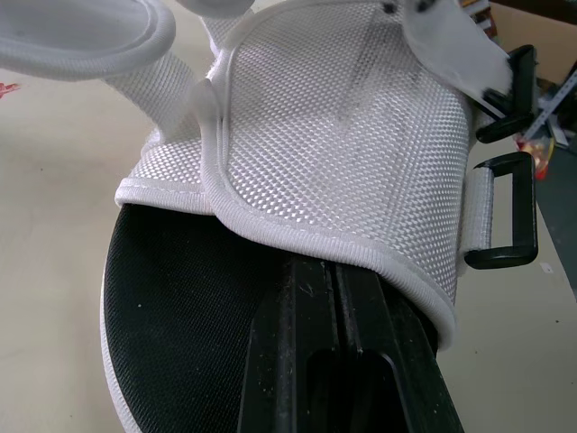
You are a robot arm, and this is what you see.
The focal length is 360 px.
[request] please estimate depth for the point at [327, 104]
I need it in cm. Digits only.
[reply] 8.6
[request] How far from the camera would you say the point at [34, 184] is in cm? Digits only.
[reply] 11.8
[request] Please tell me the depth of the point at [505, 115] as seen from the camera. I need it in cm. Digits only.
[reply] 9.9
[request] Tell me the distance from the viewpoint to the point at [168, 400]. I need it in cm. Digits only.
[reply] 7.8
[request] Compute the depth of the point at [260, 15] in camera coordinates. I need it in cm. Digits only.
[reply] 10.8
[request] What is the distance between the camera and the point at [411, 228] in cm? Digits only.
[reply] 7.9
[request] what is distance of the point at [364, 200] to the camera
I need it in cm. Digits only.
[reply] 8.0
